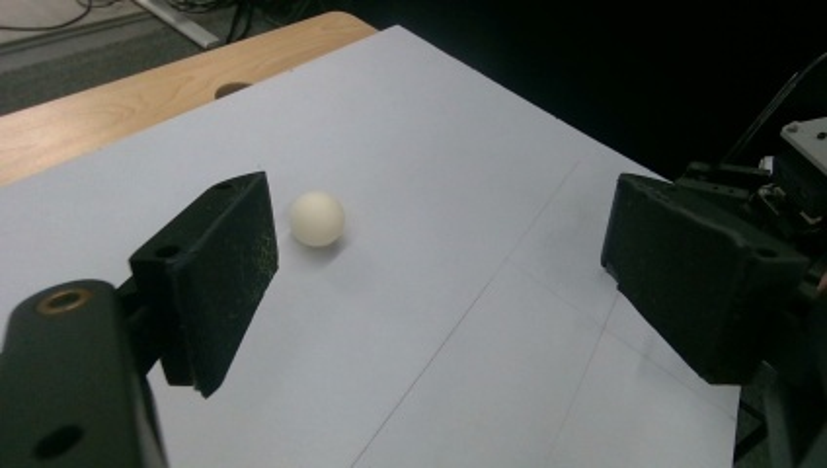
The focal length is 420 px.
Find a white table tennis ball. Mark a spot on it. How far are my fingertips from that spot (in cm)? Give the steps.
Where the fingertips would meet: at (431, 215), depth ≈ 10.8 cm
White table tennis ball: at (316, 211), depth ≈ 29.3 cm
Ahead = object depth − fingertip depth = 29.3 − 10.8 = 18.5 cm
Right of the fingertips ≈ -7.1 cm
Down from the fingertips ≈ -1.1 cm
Total distance = √(ahead² + right² + down²) = √(18.5² + (-7.1)² + (-1.1)²) = 19.8 cm
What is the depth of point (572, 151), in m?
0.48
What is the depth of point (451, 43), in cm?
134.1
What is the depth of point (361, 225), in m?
0.34
